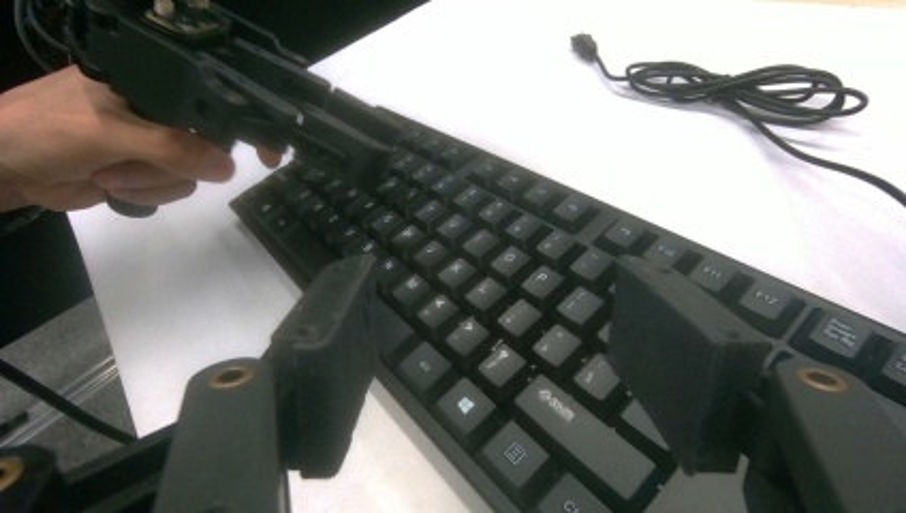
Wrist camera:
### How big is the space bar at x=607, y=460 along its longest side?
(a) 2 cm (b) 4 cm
b

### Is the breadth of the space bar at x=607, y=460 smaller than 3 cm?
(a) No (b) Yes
b

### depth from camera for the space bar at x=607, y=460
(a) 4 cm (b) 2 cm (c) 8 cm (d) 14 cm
d

